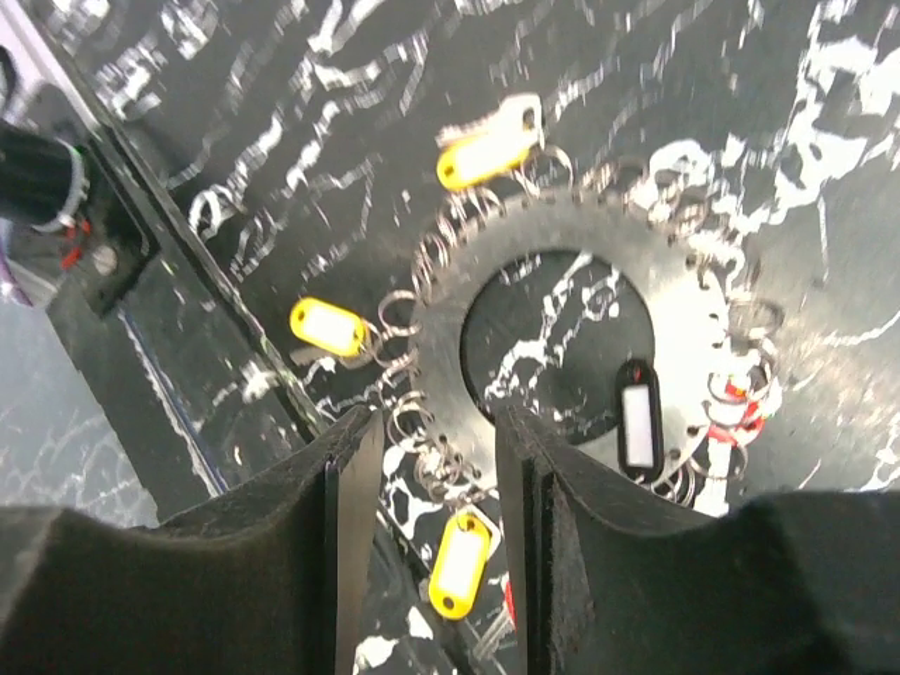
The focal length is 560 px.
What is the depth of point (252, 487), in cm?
8.9
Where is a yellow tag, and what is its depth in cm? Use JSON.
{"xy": [324, 324], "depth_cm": 29.2}
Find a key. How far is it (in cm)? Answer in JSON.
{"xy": [504, 625], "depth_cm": 24.4}
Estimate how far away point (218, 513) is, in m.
0.076
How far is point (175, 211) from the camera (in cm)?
35.5
